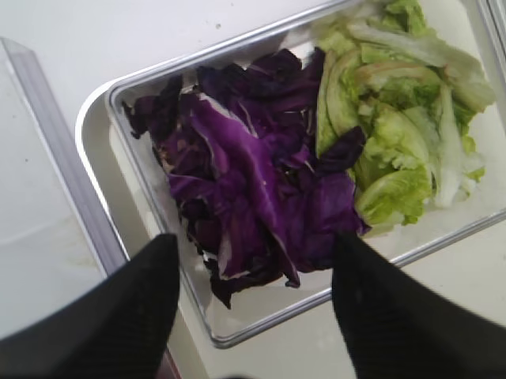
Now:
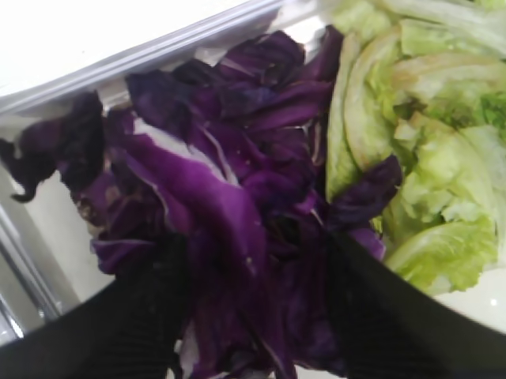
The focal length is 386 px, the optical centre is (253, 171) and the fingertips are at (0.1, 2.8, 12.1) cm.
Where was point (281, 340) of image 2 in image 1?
[286, 245]
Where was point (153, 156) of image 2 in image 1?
[209, 114]
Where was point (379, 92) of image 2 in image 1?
[348, 86]
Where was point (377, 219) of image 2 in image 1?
[351, 173]
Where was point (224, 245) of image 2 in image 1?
[248, 177]
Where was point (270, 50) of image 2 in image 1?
[279, 61]
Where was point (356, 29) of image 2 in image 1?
[334, 49]
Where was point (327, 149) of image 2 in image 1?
[316, 123]
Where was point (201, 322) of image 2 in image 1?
[233, 230]
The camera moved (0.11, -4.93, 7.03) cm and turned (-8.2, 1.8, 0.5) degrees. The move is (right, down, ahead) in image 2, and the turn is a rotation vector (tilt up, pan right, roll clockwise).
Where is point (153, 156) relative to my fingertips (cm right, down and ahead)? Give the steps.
In image 1: (209, 114)
Lens distortion: small
Without the rotation = (209, 114) rotated by (8.2, -1.8, -0.5) degrees = (194, 56)
Disparity in y = 56 - 156 = -100 px
Pixels from centre = 56 - 171 = -115 px
Depth = (focal length * move down - pixels from centre * move ahead) / disparity = (386 * (-4.93) - (-115) * 7.03) / (-100) = (-1902.98 - (-808.45)) / (-100) = -1094.53 / (-100) = 10.9 cm
Right of the camera = (x - centre x) * depth / focal length = (153 - 253) * 10.9 / 386 = -2.8 cm
Down from the camera = (y - centre y) * depth / focal length = (156 - 171) * 10.9 / 386 = -0.4 cm
From the fingertips = (right, down, depth) - fingertips = (-2.8, -0.4, 10.9) - (0.1, 2.8, 12.1) = (-2.9, -3.2, -1.2) cm
Between the fingers? no
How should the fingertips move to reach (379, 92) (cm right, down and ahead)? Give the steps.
In image 1: (348, 86)
Lens distortion: small
Without the rotation = (348, 86) rotated by (8.2, -1.8, -0.5) degrees = (338, 26)
Disparity in y = 26 - 92 = -66 px
Pixels from centre = 26 - 171 = -145 px
Depth = (focal length * move down - pixels from centre * move ahead) / disparity = (386 * (-4.93) - (-145) * 7.03) / (-66) = (-1902.98 - (-1019.35)) / (-66) = -883.63 / (-66) = 13.4 cm
Right of the camera = (x - centre x) * depth / focal length = (379 - 253) * 13.4 / 386 = 4.4 cm
Down from the camera = (y - centre y) * depth / focal length = (92 - 171) * 13.4 / 386 = -2.7 cm
From the fingertips = (right, down, depth) - fingertips = (4.4, -2.7, 13.4) - (0.1, 2.8, 12.1) = (4.3, -5.5, 1.3) cm
Between the fingers? no
